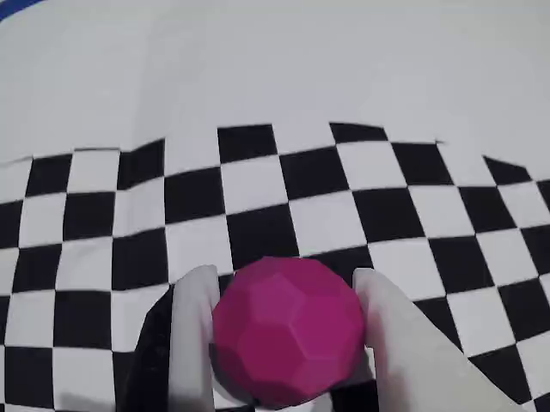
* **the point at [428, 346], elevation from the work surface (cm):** 4
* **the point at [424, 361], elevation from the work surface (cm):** 4
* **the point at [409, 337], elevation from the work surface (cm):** 4
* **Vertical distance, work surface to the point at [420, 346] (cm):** 4
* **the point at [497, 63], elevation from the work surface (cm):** 0
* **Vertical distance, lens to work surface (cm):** 12
